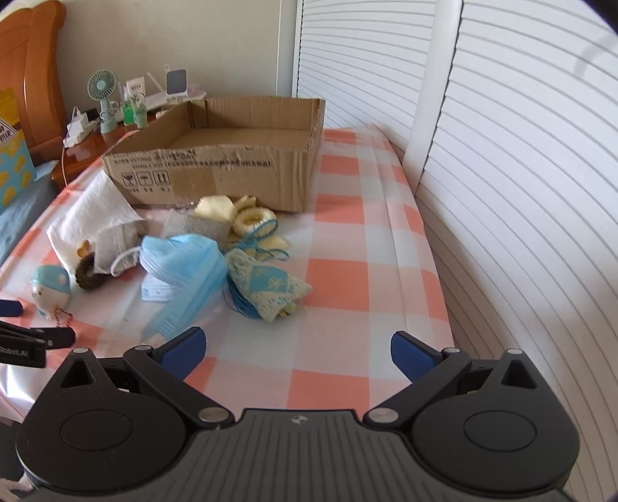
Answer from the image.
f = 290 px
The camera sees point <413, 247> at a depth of 285 mm.
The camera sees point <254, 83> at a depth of 926 mm.
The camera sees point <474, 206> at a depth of 322 mm.
